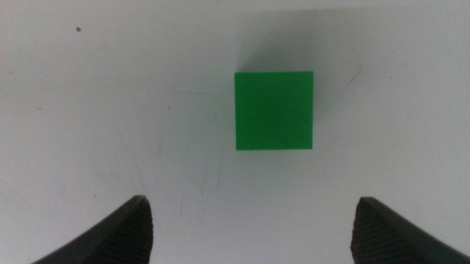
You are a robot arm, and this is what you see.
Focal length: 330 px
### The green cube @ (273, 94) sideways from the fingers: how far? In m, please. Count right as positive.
0.017

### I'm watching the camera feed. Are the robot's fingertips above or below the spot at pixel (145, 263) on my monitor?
above

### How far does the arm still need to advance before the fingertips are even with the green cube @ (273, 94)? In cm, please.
9.6

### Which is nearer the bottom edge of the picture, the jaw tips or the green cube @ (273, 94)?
the jaw tips

